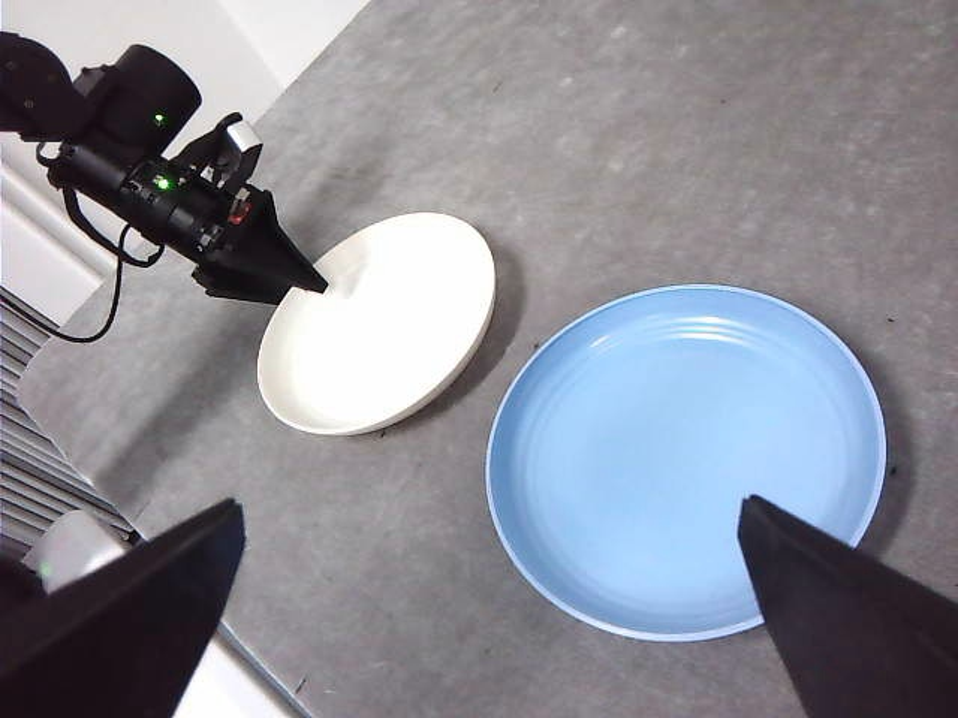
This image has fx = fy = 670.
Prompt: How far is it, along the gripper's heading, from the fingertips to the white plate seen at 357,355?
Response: That'd be 373 millimetres.

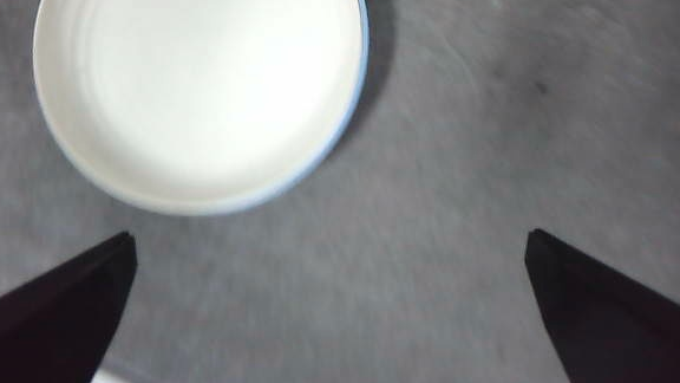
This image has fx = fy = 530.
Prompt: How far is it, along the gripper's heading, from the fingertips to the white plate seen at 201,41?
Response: That'd be 226 millimetres.

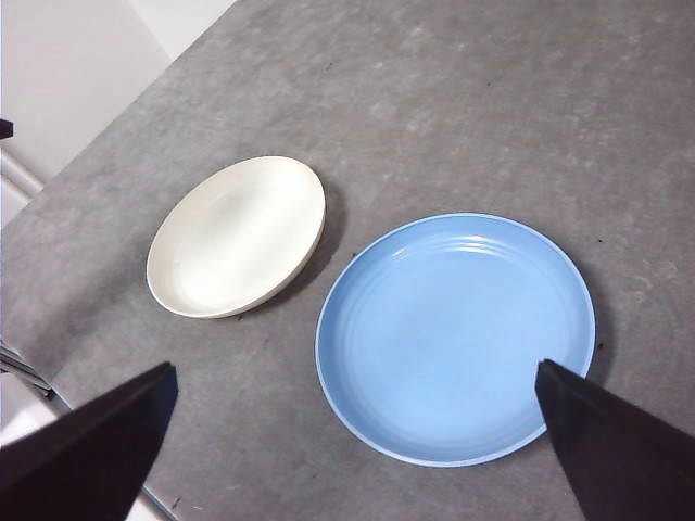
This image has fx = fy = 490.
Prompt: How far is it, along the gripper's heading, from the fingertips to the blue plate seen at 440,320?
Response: That'd be 230 millimetres.

